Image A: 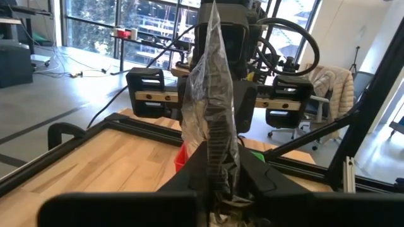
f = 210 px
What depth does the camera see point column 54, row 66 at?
It's roughly 388.0 centimetres from the lens.

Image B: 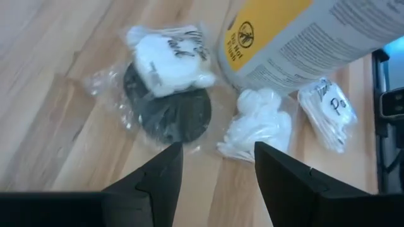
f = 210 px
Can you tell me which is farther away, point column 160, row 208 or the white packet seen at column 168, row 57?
The farther one is the white packet seen at column 168, row 57.

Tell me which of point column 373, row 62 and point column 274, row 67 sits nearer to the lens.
point column 274, row 67

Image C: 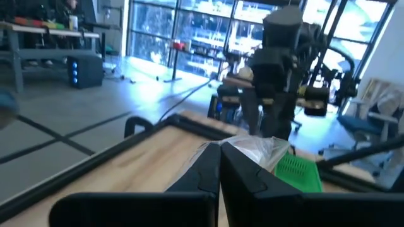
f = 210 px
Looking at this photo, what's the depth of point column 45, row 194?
Depth: 37.9 centimetres.

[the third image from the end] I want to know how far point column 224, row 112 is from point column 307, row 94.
roughly 15.0 centimetres

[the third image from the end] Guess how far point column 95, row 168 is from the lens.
48.3 centimetres or so.

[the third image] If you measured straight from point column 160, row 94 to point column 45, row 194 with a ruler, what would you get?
358.4 centimetres

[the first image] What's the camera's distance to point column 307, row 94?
19.9 centimetres.

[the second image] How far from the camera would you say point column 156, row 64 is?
I'd say 17.6 centimetres.

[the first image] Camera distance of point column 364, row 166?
About 272.8 centimetres from the camera.

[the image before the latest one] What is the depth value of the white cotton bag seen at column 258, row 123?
19.3 centimetres from the camera.

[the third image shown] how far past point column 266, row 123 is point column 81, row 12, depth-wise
By about 318.8 centimetres.

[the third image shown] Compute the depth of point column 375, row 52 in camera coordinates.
Around 347.4 centimetres.

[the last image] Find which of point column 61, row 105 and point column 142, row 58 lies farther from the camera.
It would be point column 142, row 58.

